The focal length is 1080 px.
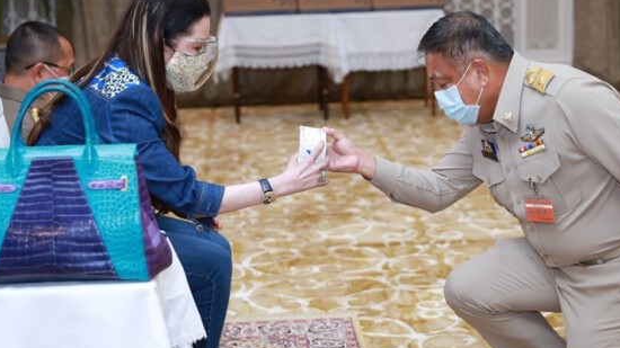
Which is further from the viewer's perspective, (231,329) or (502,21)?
(502,21)

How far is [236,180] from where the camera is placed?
256 inches

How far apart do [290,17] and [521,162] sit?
5.43m

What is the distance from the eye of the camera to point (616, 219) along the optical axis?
298cm

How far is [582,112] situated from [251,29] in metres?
5.59

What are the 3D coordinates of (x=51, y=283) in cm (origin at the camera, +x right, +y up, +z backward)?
(-54, -23, -228)

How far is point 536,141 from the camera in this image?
297 centimetres

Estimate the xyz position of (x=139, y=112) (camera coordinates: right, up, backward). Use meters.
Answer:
(-0.44, 0.16, -2.79)

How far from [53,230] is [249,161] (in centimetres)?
481

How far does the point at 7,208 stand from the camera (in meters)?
2.23

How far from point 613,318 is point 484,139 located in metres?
0.64

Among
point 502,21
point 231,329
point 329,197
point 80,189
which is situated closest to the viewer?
point 80,189

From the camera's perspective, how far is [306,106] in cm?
943

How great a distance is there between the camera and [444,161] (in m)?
3.42

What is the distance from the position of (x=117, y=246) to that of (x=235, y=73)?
251 inches

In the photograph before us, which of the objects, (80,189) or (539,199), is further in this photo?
(539,199)

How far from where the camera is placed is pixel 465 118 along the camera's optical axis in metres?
3.06

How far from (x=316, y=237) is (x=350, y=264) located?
1.64ft

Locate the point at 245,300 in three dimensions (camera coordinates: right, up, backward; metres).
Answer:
(-0.26, -0.51, -4.40)

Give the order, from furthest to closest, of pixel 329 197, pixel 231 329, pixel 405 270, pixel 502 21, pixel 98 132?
pixel 502 21
pixel 329 197
pixel 405 270
pixel 231 329
pixel 98 132

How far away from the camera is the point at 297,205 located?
601cm

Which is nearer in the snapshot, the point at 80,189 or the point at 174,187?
the point at 80,189

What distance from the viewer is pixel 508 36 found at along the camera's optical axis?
954cm
